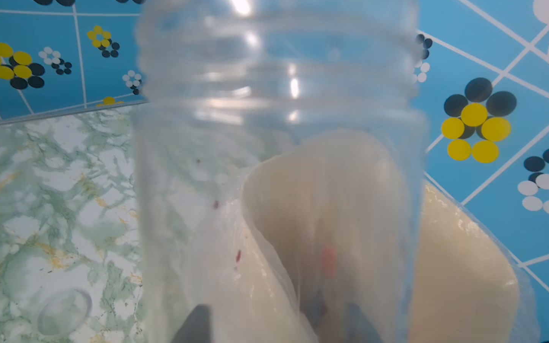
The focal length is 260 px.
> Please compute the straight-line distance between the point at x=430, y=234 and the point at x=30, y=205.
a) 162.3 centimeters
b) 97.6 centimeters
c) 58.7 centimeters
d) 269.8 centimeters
c
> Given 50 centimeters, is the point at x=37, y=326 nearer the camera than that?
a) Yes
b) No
a
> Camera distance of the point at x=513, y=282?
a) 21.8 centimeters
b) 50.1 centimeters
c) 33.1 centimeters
a
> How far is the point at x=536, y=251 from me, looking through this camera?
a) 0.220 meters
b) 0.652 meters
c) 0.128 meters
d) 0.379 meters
d
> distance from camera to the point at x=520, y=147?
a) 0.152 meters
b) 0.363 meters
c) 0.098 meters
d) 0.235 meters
b
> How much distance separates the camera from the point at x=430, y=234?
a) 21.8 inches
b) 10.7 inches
b
